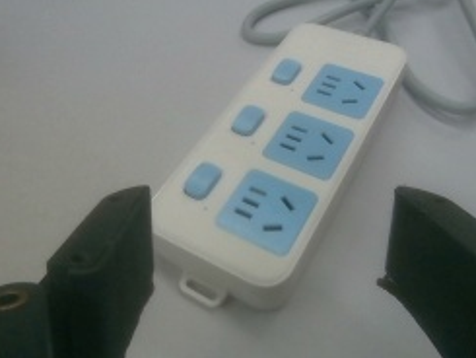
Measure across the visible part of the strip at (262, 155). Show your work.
Real size: about 7.2 cm
Opposite edges: (210, 127), (338, 197)
Size in pixels = sqrt((338 - 210)^2 + (197 - 127)^2) = 146 px
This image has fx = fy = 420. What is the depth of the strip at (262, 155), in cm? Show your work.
Distance from the camera = focal length * real size / size in pixels = 420 * 7.2 / 146 = 20.7 cm
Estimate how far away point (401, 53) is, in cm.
23.7
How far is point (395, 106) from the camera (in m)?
0.253
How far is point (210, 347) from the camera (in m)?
0.179
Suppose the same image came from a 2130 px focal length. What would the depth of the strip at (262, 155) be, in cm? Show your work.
Distance from the camera = focal length * real size / size in pixels = 2130 * 7.2 / 146 = 105.0 cm
